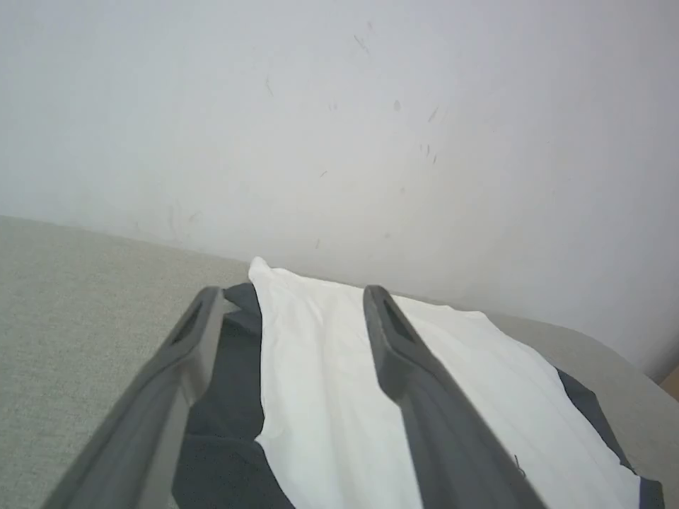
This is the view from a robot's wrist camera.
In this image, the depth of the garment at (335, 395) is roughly 28.7 centimetres.
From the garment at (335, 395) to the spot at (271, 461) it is 8.2 centimetres.
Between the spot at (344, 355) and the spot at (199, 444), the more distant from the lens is the spot at (344, 355).
